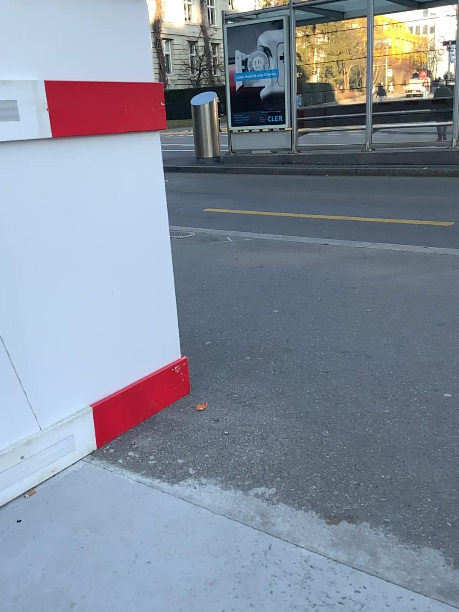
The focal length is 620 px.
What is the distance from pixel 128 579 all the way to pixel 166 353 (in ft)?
3.13

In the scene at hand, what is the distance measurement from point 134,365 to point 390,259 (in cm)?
273

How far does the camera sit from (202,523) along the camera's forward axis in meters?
1.62

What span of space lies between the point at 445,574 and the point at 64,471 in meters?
1.09

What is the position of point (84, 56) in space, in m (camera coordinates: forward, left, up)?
(1.78, 0.41, 0.71)

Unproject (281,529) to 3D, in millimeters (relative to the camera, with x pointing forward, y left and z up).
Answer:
(1575, -131, -564)

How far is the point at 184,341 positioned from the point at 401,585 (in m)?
1.78

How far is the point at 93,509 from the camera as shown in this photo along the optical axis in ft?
5.58

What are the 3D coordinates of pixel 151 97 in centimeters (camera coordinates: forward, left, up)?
(197, 24, 66)

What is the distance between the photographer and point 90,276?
1.91 m

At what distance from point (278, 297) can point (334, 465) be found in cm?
182

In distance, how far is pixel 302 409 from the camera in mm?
2216

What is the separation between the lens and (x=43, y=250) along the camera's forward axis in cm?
174

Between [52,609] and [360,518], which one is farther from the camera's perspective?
[360,518]

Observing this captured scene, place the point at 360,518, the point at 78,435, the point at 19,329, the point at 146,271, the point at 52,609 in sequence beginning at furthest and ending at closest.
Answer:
the point at 146,271
the point at 78,435
the point at 19,329
the point at 360,518
the point at 52,609

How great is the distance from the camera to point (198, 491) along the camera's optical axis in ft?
5.73

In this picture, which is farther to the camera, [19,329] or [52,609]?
[19,329]

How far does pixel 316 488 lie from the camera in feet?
5.66

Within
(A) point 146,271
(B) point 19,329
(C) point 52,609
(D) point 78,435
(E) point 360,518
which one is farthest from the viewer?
(A) point 146,271

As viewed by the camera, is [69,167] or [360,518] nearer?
[360,518]

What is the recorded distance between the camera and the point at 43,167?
1.71m

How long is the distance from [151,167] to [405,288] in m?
2.07

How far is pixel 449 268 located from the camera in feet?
13.4
